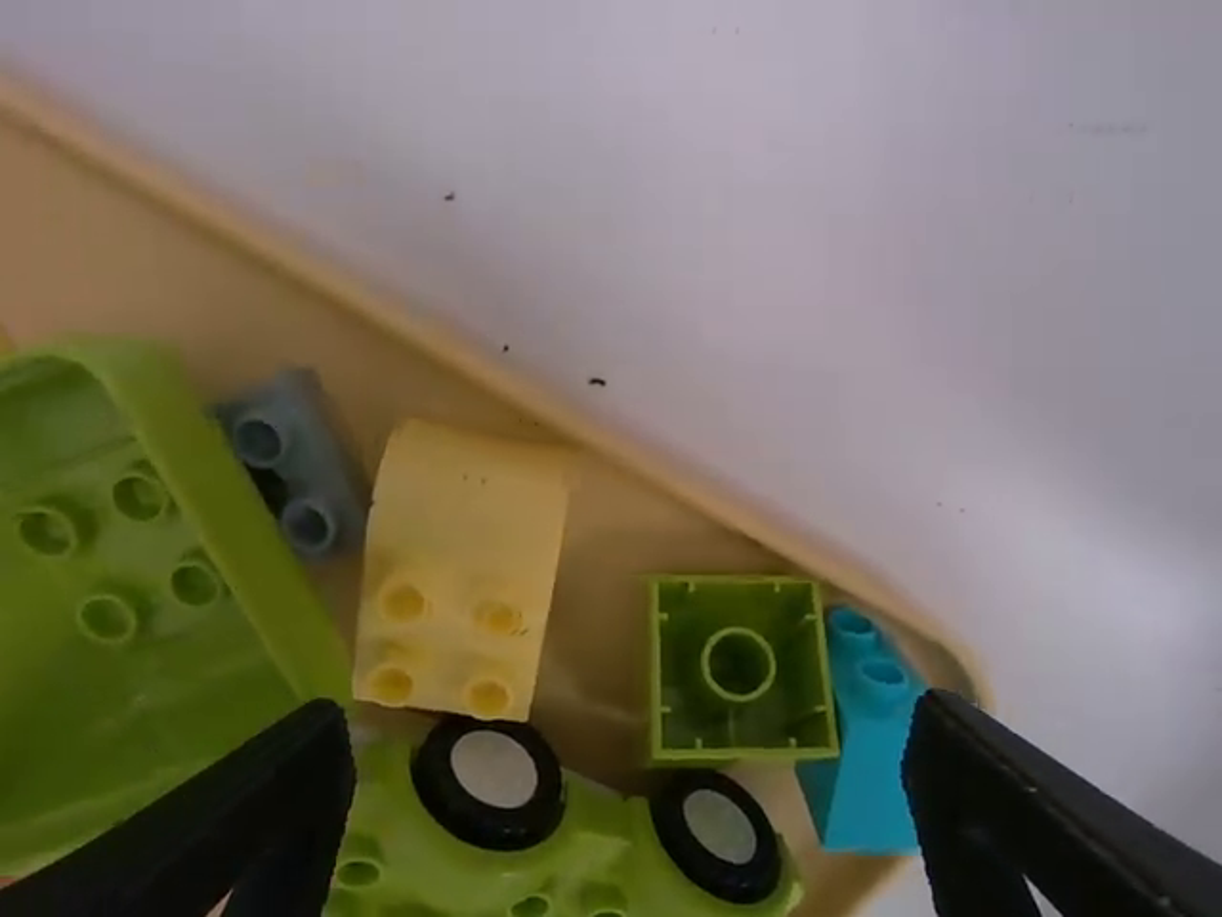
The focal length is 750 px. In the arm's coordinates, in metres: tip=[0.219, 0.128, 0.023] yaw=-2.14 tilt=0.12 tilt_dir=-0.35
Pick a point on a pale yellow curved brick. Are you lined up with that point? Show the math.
Pale yellow curved brick: at (463, 566)
Where the gripper would land: (637, 551)
Offset right in the picture ~ -0.028 m
Offset up in the picture ~ 0.008 m (as if seen from straight overhead; perspective puts the point's pixel below the landing spot)
Picture right, in the arm's axes = (cos(yaw), sin(yaw)) = (cos(-2.14), sin(-2.14)) = (-0.539, -0.842)
Picture up, in the arm's axes = (-sin(yaw), cos(yaw)) = (0.842, -0.539)
Move = offset right * picture right + offset up * picture up = -0.028 * (-0.539, -0.842) + 0.008 * (0.842, -0.539) = (0.022, 0.019) m
Target = tip + move = (0.219, 0.128) + (0.022, 0.019) = (0.241, 0.147) m
Distance to move = sqrt(0.022**2 + 0.019**2) = 0.029 m
Lined up (within 0.02 m)? 0.029 >= 0.02, so no
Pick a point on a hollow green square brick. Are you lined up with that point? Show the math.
Hollow green square brick: at (739, 671)
Where the gripper would land: (637, 551)
Offset right in the picture ~ 0.020 m
Offset up in the picture ~ -0.018 m
Picture right, in the arm's axes = (cos(yaw), sin(yaw)) = (cos(-2.14), sin(-2.14)) = (-0.539, -0.842)
Picture up, in the arm's axes = (-sin(yaw), cos(yaw)) = (0.842, -0.539)
Move = offset right * picture right + offset up * picture up = 0.020 * (-0.539, -0.842) + (-0.018) * (0.842, -0.539) = (-0.026, -0.007) m
Target = tip + move = (0.219, 0.128) + (-0.026, -0.007) = (0.193, 0.121) m
Distance to move = sqrt((-0.026)**2 + (-0.007)**2) = 0.027 m
Lined up (within 0.02 m)? 0.027 >= 0.02, so no
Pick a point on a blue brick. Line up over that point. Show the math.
Blue brick: at (875, 736)
Where the gripper would land: (637, 551)
Offset right in the picture ~ 0.041 m
Offset up in the picture ~ -0.021 m
Picture right, in the arm's axes = (cos(yaw), sin(yaw)) = (cos(-2.14), sin(-2.14)) = (-0.539, -0.842)
Picture up, in the arm's axes = (-sin(yaw), cos(yaw)) = (0.842, -0.539)
Move = offset right * picture right + offset up * picture up = 0.041 * (-0.539, -0.842) + (-0.021) * (0.842, -0.539) = (-0.040, -0.023) m
Target = tip + move = (0.219, 0.128) + (-0.040, -0.023) = (0.179, 0.105) m
Distance to move = sqrt((-0.040)**2 + (-0.023)**2) = 0.046 m
Lined up before the move (within 0.02 m)? 0.046 >= 0.02, so no
